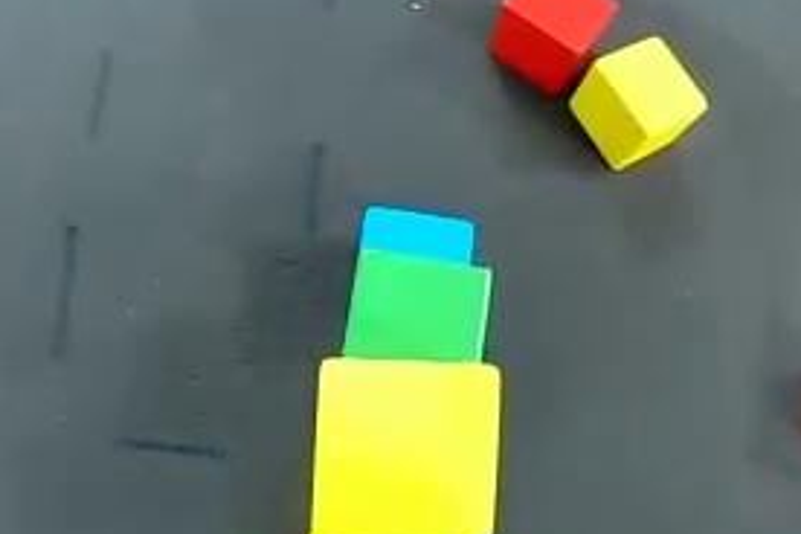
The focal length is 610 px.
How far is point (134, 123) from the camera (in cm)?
19.6
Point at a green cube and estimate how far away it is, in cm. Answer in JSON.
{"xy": [419, 311], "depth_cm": 13.0}
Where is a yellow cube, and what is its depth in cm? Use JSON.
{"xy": [639, 97], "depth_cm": 16.5}
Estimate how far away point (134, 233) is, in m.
0.192
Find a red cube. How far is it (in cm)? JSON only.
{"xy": [555, 15], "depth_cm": 16.9}
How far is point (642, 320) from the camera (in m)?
0.191
